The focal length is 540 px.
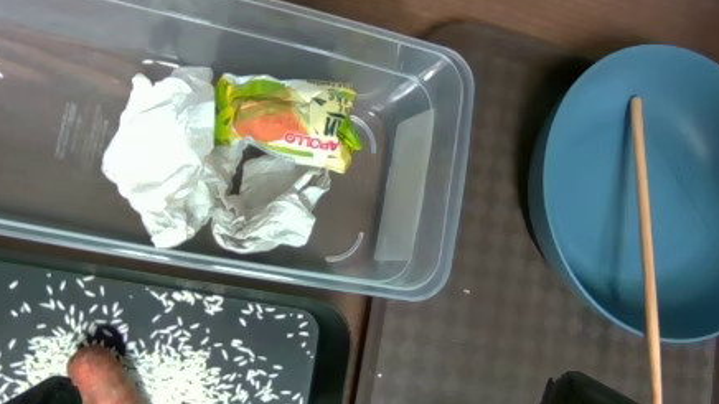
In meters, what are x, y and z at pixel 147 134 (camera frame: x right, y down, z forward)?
(-0.121, -0.039, 0.295)

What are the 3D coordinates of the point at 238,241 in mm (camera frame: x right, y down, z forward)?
(-69, 22, 299)

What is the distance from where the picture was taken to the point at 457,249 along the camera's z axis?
38.1cm

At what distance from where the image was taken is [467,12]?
408 millimetres

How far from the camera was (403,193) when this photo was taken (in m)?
0.329

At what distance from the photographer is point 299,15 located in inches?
10.34

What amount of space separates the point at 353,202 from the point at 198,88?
0.407 feet

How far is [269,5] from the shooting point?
257 mm

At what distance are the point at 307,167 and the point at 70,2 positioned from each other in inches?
6.18

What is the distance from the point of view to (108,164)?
0.981ft

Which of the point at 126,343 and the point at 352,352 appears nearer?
the point at 126,343

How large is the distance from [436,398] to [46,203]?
279 millimetres

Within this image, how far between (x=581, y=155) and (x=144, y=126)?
31.0cm

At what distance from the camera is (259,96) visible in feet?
0.985

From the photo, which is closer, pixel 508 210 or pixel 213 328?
pixel 213 328

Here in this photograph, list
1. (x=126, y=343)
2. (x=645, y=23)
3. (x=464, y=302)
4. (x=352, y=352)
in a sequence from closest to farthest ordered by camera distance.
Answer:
(x=126, y=343) → (x=352, y=352) → (x=464, y=302) → (x=645, y=23)

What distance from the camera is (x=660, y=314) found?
40.2cm

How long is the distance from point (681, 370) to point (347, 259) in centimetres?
27.6

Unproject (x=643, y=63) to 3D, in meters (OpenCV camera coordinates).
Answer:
(0.200, -0.098, 0.400)

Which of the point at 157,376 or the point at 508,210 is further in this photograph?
the point at 508,210

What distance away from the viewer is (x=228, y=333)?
1.072 ft

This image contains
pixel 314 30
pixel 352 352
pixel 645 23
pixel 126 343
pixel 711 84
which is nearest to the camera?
pixel 314 30

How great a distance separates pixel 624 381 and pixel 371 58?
1.000 feet
